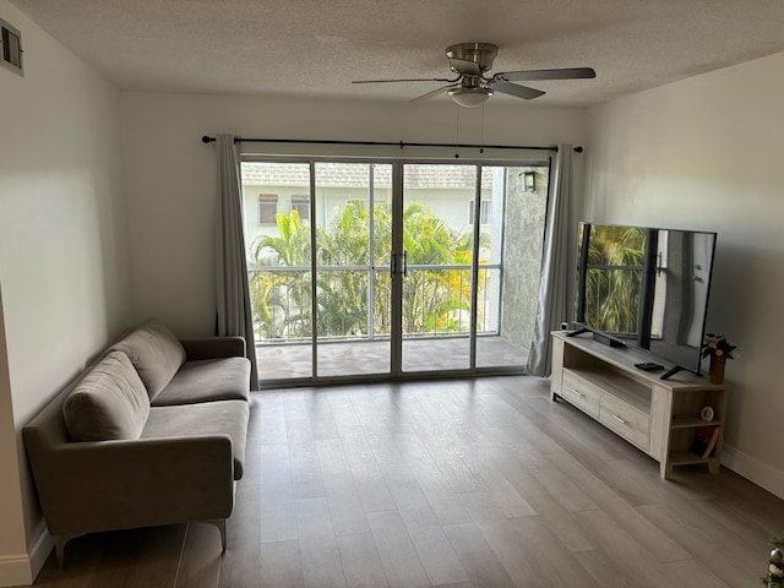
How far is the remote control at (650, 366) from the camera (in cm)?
384.8
